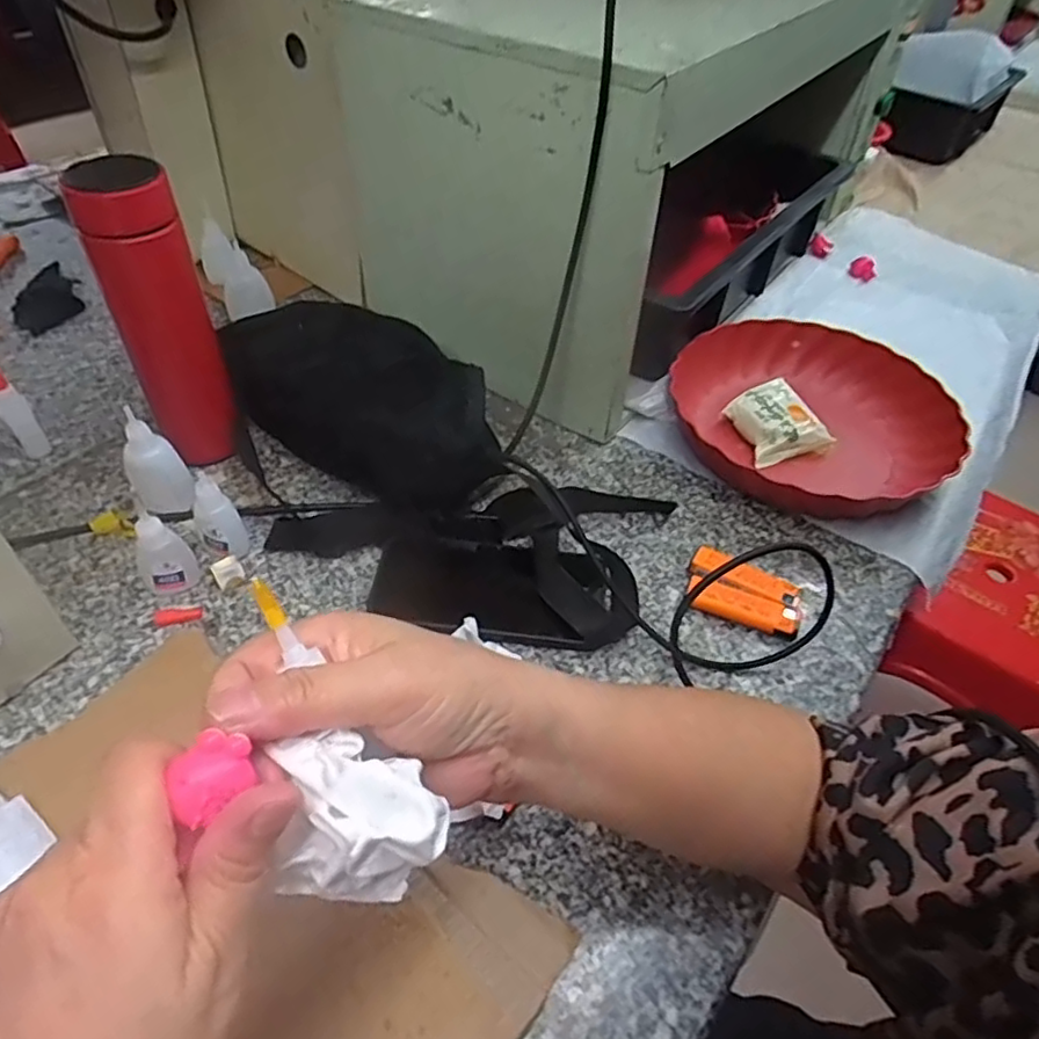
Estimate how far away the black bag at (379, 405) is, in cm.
57.8
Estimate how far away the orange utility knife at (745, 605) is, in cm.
50.7
